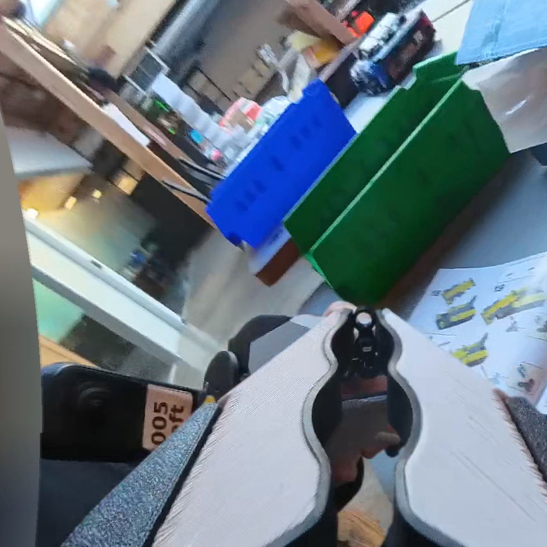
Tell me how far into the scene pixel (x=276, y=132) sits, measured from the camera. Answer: 79.6 cm
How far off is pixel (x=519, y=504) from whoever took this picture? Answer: 6.1 cm
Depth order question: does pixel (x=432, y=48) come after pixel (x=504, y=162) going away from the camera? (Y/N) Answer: Y
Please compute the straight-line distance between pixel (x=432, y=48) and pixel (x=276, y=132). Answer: 30.9 cm
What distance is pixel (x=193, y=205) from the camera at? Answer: 534.1 cm
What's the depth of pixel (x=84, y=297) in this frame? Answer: 461.8 cm
